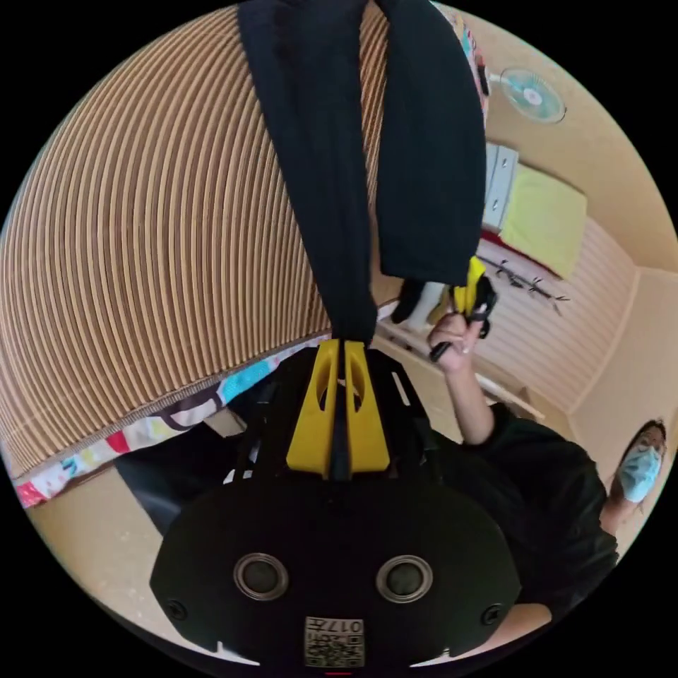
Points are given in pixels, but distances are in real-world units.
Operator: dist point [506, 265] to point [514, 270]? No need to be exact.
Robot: 0.1 meters
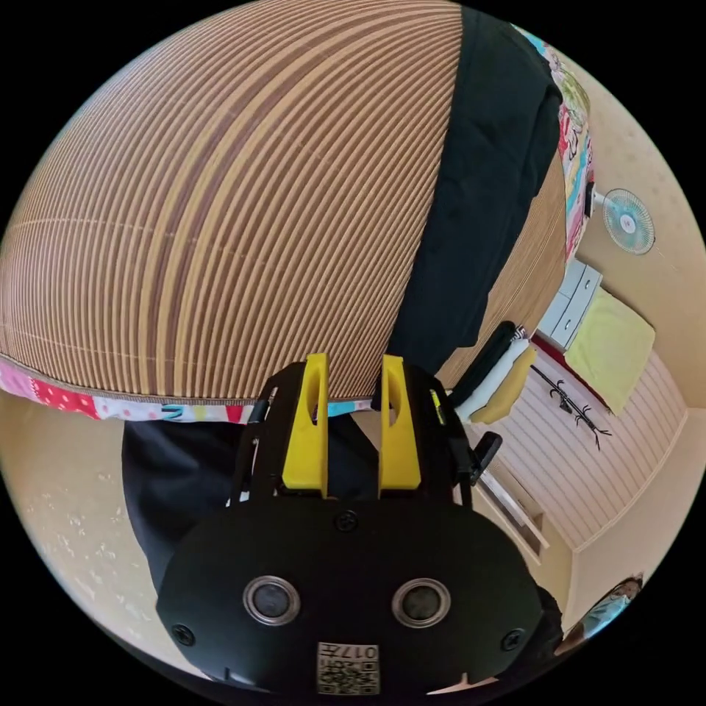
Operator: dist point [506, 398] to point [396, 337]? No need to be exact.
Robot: 0.6 meters
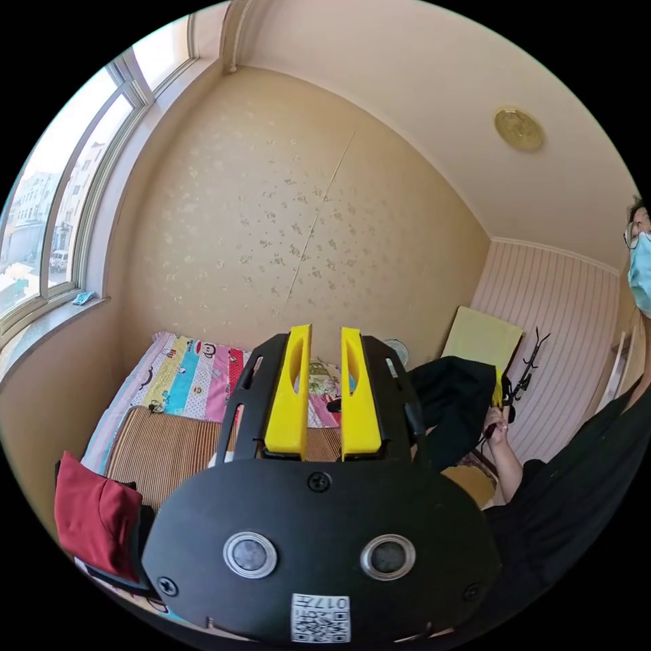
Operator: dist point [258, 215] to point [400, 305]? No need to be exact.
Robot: 1.7 meters
